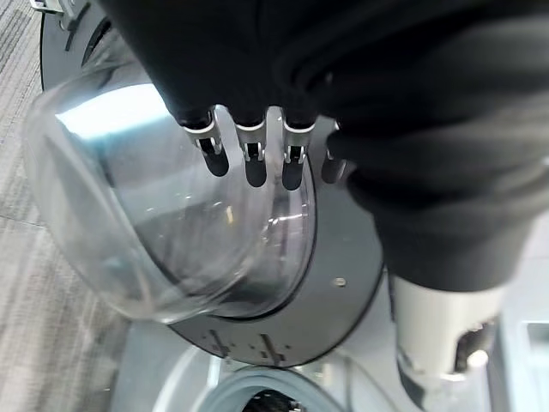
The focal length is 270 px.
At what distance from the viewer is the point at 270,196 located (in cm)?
21.0

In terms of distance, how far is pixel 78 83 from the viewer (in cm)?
20.4

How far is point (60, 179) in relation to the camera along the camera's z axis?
207mm

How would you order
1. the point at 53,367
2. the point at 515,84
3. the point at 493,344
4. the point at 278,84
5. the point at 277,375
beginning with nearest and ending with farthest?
1. the point at 515,84
2. the point at 278,84
3. the point at 493,344
4. the point at 277,375
5. the point at 53,367

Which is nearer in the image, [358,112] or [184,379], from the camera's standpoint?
[358,112]

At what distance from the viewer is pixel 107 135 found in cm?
20.0

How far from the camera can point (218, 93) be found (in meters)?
0.08

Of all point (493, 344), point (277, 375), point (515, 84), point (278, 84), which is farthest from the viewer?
point (277, 375)

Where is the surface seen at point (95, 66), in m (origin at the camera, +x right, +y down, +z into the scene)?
(-0.151, -0.127, 0.219)

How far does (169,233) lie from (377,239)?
0.537 feet

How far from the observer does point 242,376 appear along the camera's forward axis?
342mm

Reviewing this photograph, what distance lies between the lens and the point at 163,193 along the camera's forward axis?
21.5cm

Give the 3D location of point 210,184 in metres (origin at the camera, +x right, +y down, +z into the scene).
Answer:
(-0.056, -0.030, 0.213)

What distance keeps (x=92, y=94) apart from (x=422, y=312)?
0.25 meters

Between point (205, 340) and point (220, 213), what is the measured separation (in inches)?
7.95

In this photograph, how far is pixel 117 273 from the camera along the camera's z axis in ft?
0.75

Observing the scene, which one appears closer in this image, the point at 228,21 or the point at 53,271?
the point at 228,21

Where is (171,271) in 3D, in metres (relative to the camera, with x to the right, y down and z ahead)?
(-0.094, 0.043, 0.230)

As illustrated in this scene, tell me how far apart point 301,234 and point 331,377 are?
0.17 meters

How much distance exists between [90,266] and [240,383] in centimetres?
23.2

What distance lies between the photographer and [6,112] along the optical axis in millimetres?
450

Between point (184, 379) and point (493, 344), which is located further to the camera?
point (184, 379)

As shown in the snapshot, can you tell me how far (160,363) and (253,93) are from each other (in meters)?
0.47
